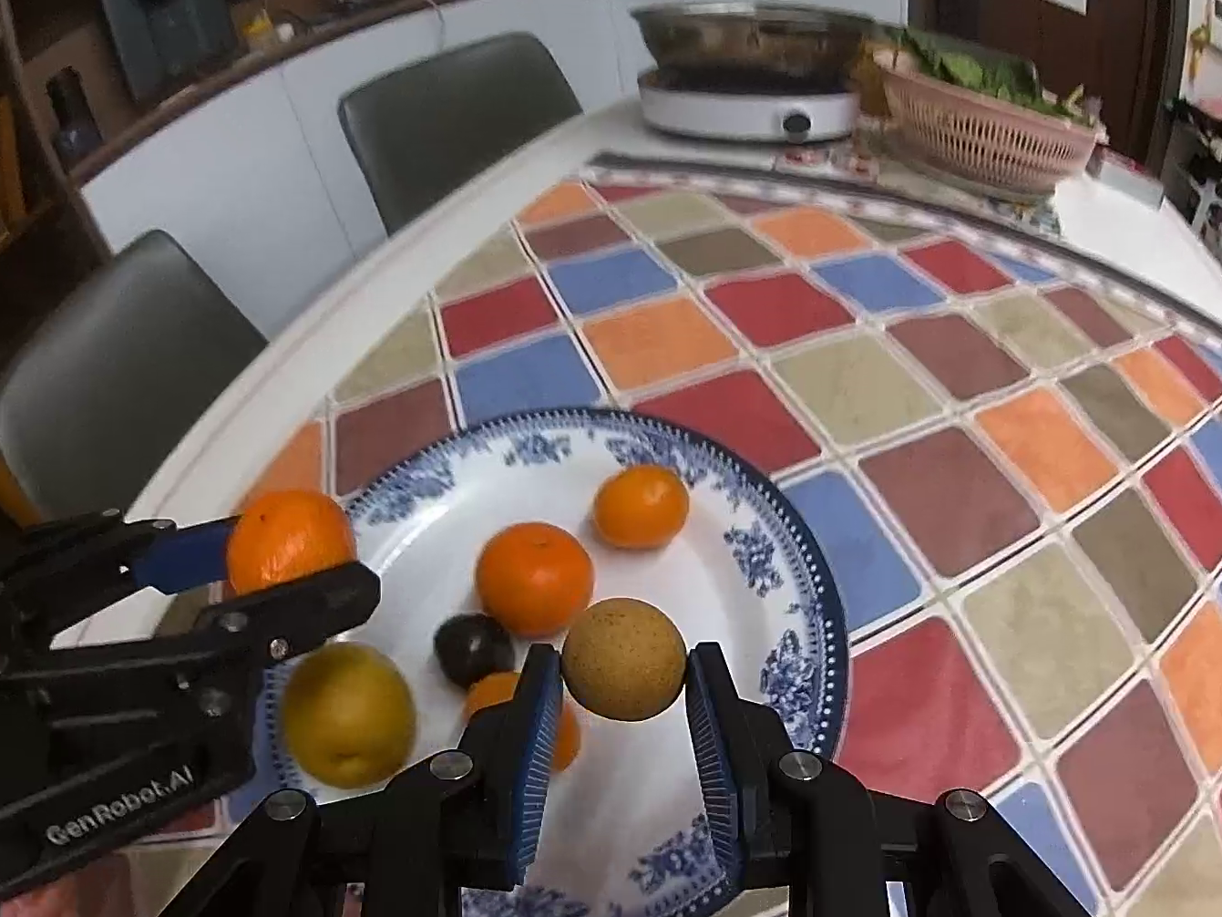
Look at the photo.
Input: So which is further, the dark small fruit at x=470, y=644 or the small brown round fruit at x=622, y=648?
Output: The dark small fruit.
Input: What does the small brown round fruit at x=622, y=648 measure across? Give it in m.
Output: 0.026 meters.
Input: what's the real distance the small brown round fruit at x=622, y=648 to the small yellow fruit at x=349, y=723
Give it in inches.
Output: 3.7 inches.
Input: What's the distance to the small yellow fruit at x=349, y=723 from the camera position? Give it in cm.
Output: 14.5 centimeters.
